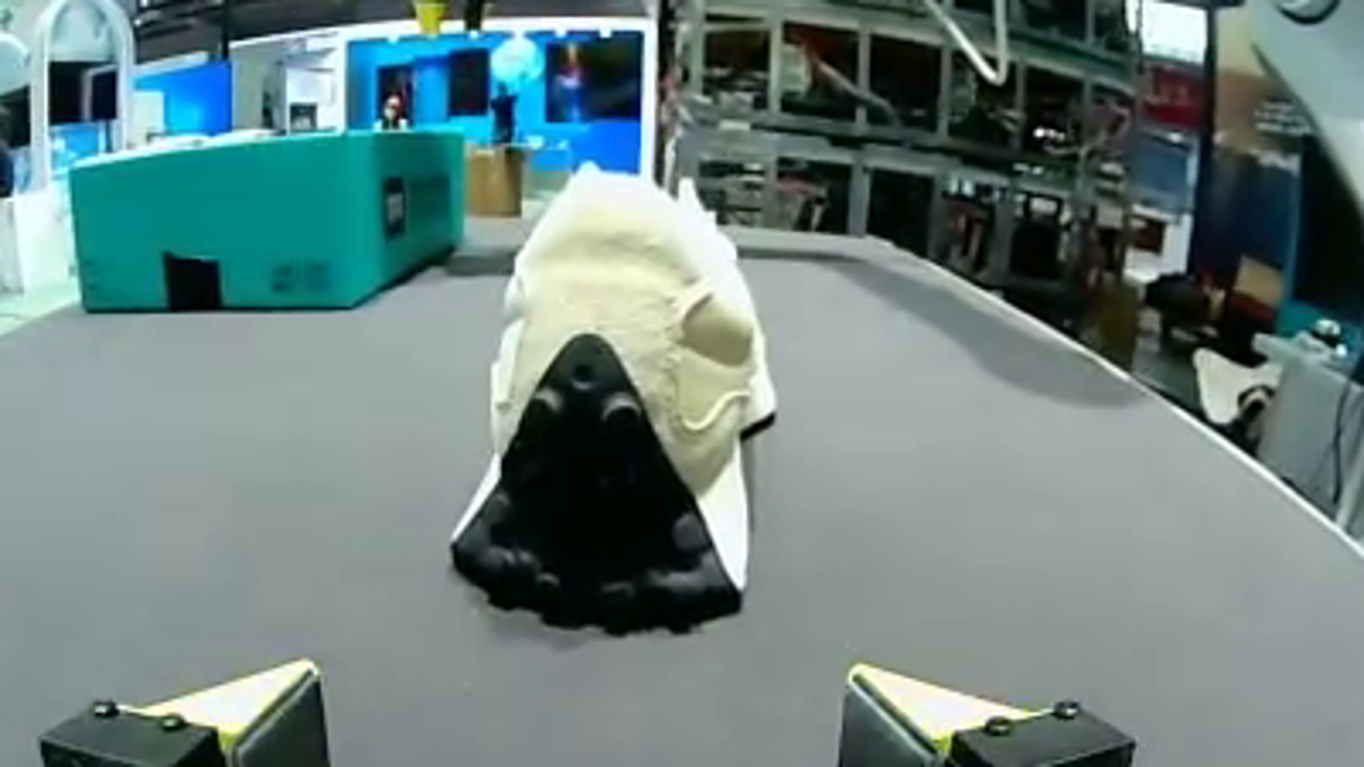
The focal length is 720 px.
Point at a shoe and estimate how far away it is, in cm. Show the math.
Pixel: (608, 516)
Endpoints: (586, 622), (678, 199)
Apparent span = √((678 - 586)² + (622 - 199)²) = 433 px
True span ≈ 12.0 cm
Depth = focal length · true span / apparent span = 720 · 12.0 / 433 = 20.0 cm
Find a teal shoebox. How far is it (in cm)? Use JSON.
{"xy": [305, 219], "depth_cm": 51.0}
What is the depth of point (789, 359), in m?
0.450
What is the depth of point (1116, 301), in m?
2.683
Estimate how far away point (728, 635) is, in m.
0.201
